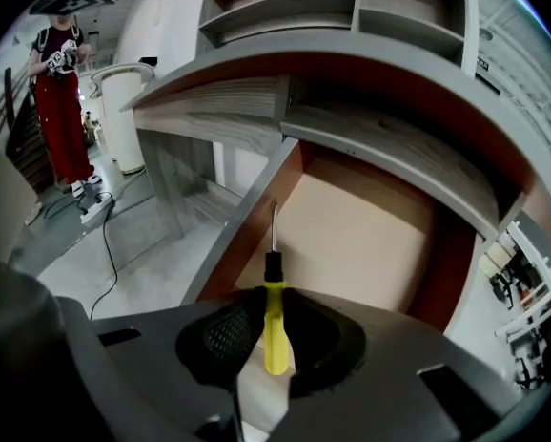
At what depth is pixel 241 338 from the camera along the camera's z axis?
0.078 meters

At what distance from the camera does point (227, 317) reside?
0.068 meters

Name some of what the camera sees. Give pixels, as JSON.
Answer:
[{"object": "thin steel shaft", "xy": [274, 230]}]

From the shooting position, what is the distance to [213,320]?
0.195ft

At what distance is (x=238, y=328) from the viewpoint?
0.077 metres

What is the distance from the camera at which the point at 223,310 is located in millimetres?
69

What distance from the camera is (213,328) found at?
2.22 inches

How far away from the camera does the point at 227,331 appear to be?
0.066m
